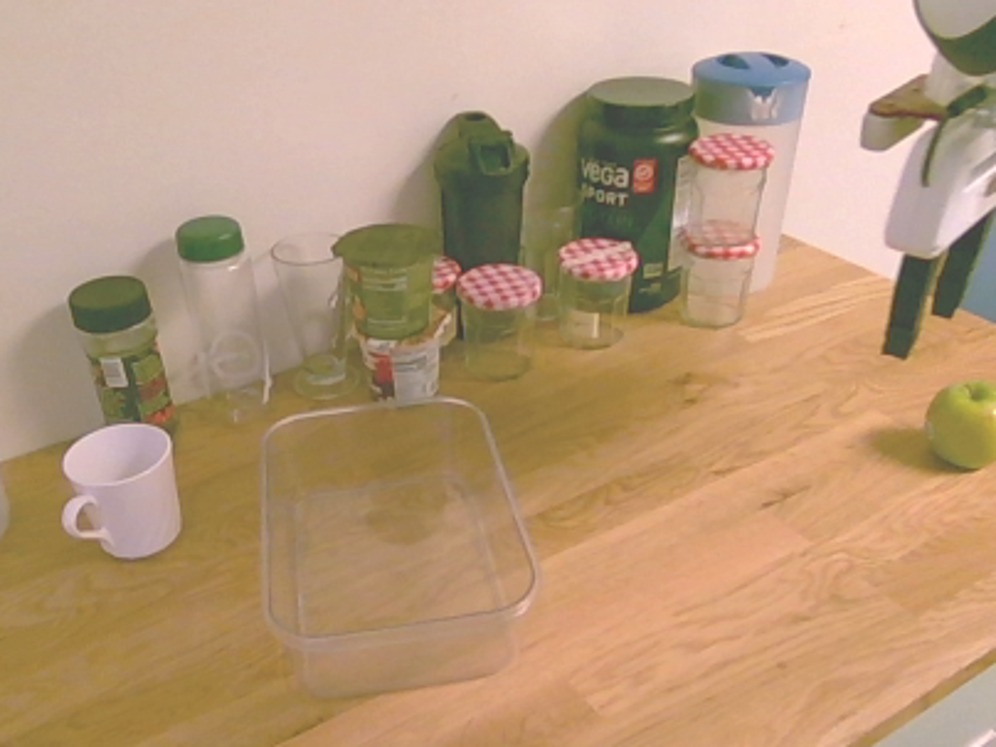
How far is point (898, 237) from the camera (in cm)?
62.6
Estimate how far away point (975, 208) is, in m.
0.641
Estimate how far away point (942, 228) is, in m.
0.606
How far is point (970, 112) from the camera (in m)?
0.602
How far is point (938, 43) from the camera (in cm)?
51.9
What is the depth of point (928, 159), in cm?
59.1
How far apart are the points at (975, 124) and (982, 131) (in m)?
0.013
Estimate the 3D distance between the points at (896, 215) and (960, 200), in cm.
3.7
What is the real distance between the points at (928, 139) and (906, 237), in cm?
6.0
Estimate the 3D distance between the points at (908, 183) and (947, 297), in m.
0.186
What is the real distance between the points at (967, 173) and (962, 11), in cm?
12.9
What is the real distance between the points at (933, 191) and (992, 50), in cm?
11.7
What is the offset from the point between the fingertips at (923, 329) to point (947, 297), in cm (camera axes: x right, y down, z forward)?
2.7, -2.7, 1.6
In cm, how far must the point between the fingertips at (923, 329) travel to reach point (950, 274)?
5.0
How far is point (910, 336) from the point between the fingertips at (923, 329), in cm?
5.2
